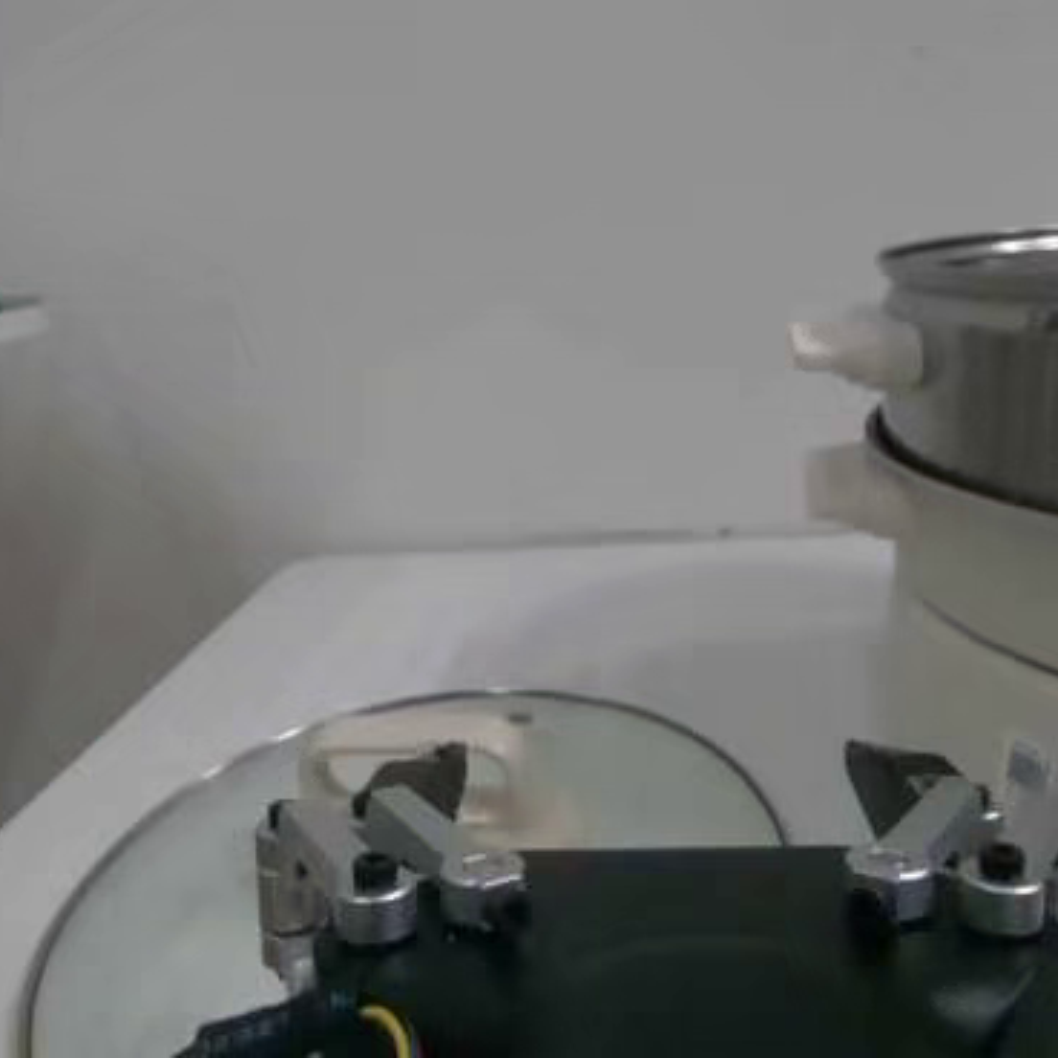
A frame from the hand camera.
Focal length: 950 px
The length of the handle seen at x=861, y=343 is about 2 in.
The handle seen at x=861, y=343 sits 14 in from the camera.
